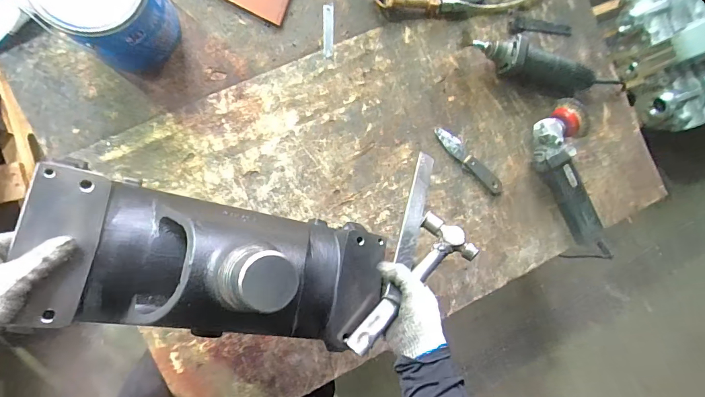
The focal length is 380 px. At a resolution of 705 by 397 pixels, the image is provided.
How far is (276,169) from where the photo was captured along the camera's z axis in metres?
0.716

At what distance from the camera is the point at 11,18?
2.016 feet

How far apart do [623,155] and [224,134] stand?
921 mm

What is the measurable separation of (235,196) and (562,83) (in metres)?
0.735

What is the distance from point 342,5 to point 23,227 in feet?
2.040

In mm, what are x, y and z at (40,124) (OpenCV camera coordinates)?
(-521, -123, 640)

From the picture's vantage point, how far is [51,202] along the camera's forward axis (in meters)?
0.374

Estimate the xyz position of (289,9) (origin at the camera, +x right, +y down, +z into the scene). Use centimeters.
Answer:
(-11.8, -35.4, 71.8)

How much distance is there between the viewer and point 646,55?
4.581 feet

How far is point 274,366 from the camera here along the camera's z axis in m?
0.715

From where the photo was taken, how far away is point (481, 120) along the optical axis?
81.4 centimetres

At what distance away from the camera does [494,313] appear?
4.769 ft

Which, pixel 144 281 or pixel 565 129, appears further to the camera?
pixel 565 129

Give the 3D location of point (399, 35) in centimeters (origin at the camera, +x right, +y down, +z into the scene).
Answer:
(9.4, -32.7, 76.8)

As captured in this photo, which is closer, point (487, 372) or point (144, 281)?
point (144, 281)

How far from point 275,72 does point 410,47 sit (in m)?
0.276

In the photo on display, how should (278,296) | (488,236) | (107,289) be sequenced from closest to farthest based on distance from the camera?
1. (278,296)
2. (107,289)
3. (488,236)

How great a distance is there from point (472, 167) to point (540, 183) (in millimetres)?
154

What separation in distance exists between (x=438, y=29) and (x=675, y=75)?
120.3 cm

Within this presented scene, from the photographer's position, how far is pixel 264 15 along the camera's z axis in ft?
2.322

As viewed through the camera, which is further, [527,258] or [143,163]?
[527,258]

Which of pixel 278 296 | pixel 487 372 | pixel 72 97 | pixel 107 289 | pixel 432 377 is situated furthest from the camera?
pixel 487 372

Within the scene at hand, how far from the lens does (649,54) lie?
1381mm
